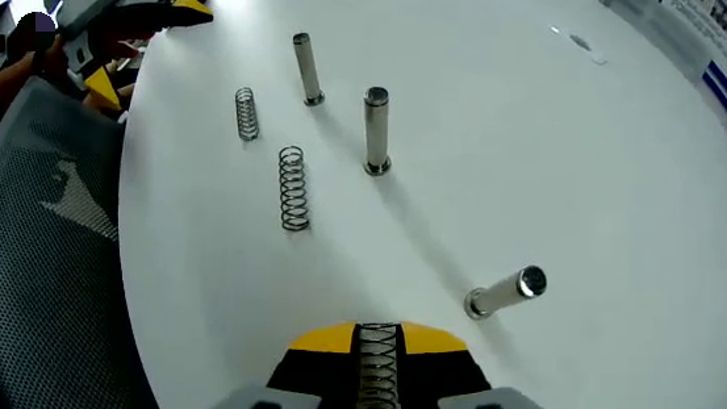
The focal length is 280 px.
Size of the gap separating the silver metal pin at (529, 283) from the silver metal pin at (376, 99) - 0.087 m
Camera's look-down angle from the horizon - 63 degrees
